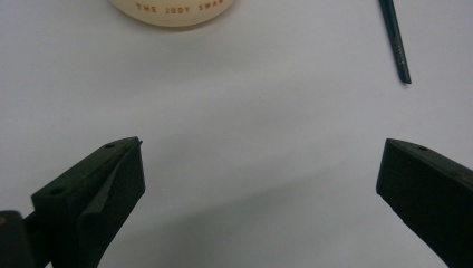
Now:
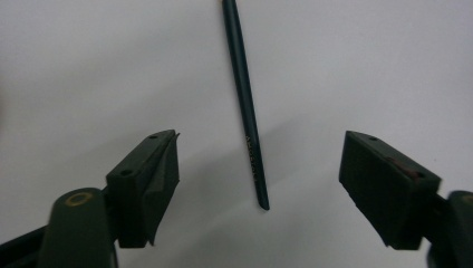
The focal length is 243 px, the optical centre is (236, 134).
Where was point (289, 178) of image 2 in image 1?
[421, 71]
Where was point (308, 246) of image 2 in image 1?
[440, 117]
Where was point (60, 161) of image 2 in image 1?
[270, 26]
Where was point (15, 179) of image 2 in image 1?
[243, 29]
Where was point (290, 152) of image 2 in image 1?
[420, 56]
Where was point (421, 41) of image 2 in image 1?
out of view
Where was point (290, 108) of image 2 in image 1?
[418, 32]
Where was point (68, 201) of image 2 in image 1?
on the gripper
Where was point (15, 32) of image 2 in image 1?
out of view
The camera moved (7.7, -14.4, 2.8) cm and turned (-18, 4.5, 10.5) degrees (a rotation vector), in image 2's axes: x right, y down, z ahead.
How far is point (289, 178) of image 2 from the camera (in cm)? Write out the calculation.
Same point in image 1: (421, 71)
Lens distortion: small
Without the rotation = (421, 71) rotated by (18, -4.5, -10.5) degrees = (397, -51)
Disparity in y = -51 − 178 = -229 px
Pixels from centre = -51 − 134 = -185 px
Depth = (focal length × move down − pixels from centre × move ahead) ÷ disparity = (243 × (-14.4) − (-185) × 2.8) ÷ (-229) = (-3499.2 − (-518)) ÷ (-229) = -2981.2 ÷ (-229) = 13.0 cm
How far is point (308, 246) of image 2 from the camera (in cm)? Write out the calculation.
Same point in image 1: (440, 117)
Lens distortion: small
Without the rotation = (440, 117) rotated by (18, -4.5, -10.5) degrees = (413, 2)
Disparity in y = 2 − 246 = -244 px
Pixels from centre = 2 − 134 = -132 px
Depth = (focal length × move down − pixels from centre × move ahead) ÷ disparity = (243 × (-14.4) − (-132) × 2.8) ÷ (-244) = (-3499.2 − (-369.6)) ÷ (-244) = -3129.6 ÷ (-244) = 12.8 cm
